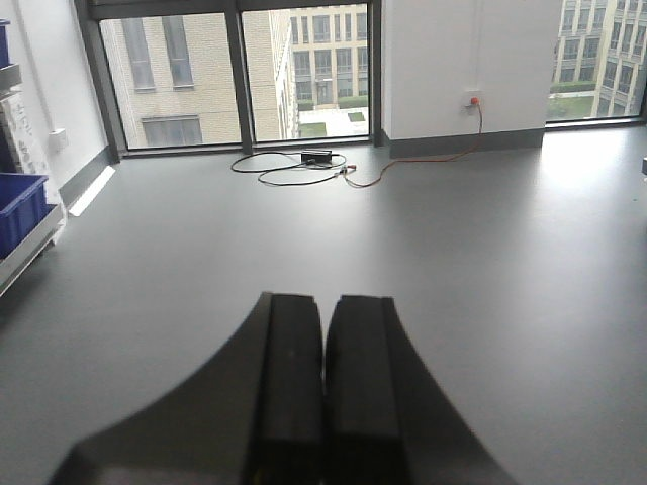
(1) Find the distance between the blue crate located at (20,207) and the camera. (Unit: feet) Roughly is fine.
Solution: 5 feet.
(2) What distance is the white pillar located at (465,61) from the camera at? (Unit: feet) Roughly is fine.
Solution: 9 feet.
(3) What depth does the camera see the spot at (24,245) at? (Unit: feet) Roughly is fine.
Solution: 5 feet.
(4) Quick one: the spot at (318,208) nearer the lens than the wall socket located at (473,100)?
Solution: Yep.
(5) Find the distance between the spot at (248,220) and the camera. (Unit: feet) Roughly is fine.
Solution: 7 feet.
